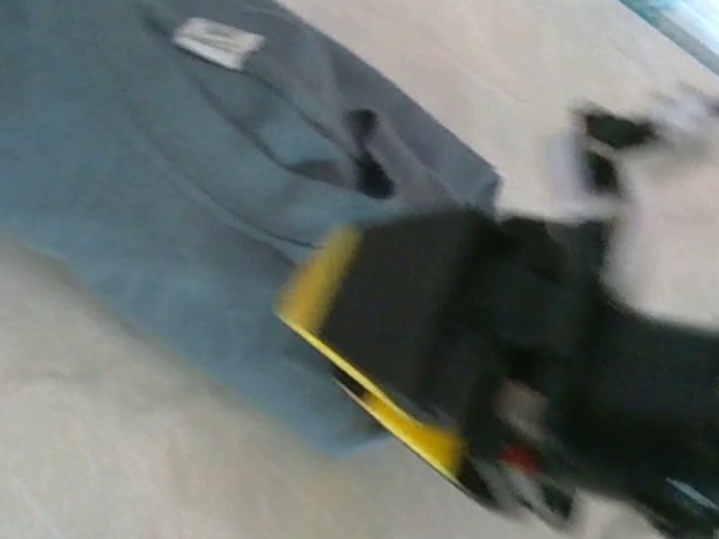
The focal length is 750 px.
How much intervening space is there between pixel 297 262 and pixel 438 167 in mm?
114

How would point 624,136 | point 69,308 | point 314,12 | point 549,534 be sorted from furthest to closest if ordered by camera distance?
point 314,12 > point 549,534 > point 69,308 > point 624,136

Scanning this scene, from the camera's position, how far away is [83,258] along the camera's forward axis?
26.4cm

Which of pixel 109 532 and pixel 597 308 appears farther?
pixel 109 532

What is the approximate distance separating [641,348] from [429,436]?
7.9 centimetres

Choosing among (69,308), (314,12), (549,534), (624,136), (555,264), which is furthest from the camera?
(314,12)

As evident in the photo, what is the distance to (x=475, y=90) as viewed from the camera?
1.411 ft

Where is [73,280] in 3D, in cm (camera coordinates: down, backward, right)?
(0.4, -29.5, -11.1)

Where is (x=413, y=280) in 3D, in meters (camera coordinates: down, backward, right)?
(0.003, -0.204, 0.015)

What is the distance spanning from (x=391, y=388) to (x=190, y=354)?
0.115m

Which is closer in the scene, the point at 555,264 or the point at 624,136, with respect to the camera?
the point at 555,264

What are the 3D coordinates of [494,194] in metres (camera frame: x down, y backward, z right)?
(-0.038, -0.386, 0.069)

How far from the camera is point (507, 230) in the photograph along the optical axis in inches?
8.15

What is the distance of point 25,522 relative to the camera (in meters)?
0.254

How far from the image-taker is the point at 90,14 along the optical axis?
271 mm

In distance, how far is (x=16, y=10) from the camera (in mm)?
267

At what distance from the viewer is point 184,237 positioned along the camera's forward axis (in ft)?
0.889

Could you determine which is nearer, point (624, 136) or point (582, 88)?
point (624, 136)

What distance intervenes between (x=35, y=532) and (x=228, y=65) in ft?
0.584

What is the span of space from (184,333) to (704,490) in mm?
182

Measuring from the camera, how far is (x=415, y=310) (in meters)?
0.199

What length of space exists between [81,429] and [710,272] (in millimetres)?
370

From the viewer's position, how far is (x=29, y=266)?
0.952ft
